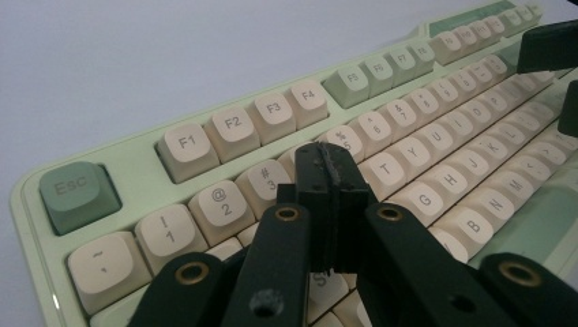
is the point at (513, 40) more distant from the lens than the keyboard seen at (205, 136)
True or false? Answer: True.
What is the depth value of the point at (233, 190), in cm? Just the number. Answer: 10.2
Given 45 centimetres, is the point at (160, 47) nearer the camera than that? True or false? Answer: True.
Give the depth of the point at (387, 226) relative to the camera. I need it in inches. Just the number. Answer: 2.6
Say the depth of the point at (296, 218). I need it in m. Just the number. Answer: 0.070
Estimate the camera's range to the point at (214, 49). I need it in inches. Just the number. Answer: 7.8
